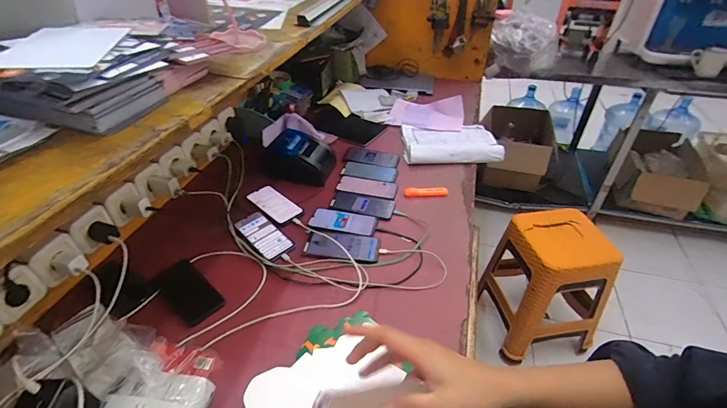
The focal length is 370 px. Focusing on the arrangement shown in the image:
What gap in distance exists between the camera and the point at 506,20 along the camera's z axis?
5.683 feet

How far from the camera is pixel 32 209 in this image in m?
0.317

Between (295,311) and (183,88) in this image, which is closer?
(183,88)

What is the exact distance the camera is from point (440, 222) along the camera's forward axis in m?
0.932

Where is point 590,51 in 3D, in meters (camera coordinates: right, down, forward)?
(1.438, -0.965, 2.338)

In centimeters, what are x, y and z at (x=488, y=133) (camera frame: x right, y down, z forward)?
(45.6, -25.9, 134.9)

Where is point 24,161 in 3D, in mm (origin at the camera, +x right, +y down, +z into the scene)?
(-342, -43, 373)

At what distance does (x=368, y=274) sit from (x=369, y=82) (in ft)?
3.667

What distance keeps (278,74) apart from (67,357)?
1.085 metres

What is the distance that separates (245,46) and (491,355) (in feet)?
5.384

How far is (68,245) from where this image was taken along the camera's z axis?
698 millimetres

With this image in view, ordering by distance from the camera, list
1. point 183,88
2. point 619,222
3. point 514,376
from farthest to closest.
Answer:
point 619,222 → point 183,88 → point 514,376

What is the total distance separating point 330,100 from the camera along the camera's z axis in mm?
1426

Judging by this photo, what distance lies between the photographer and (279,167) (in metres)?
1.089

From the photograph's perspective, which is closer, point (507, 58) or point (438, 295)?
point (438, 295)

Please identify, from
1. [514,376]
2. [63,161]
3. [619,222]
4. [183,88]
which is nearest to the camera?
[514,376]

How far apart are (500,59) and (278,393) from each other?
1.659 metres

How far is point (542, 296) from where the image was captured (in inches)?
52.46

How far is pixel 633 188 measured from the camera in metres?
2.135

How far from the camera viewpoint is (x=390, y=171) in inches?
44.32

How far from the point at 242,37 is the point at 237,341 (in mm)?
563

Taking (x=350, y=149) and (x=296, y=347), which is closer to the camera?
(x=296, y=347)

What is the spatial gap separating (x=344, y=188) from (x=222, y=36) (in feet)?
1.608
